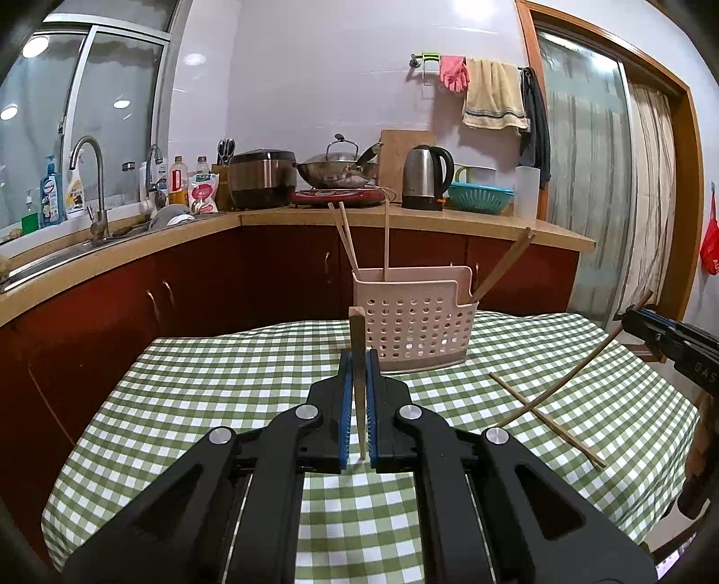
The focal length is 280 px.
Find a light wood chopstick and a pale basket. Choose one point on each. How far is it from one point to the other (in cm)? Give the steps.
Light wood chopstick: at (560, 431), depth ≈ 24.6 cm
Pale basket: at (420, 313), depth ≈ 36.2 cm
Offset across the image ≈ 22.5 cm
Depth offset = 36.2 − 24.6 = 11.6 cm
Distance = √(offset across the image² + depth offset²) = √(22.5² + 11.6²) = 25.3 cm
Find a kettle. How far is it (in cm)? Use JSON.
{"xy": [425, 185], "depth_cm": 85.5}
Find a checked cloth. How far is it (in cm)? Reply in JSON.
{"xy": [183, 388], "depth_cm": 33.0}
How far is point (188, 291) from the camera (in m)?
0.65
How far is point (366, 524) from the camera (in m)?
0.18
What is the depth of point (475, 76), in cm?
84.9
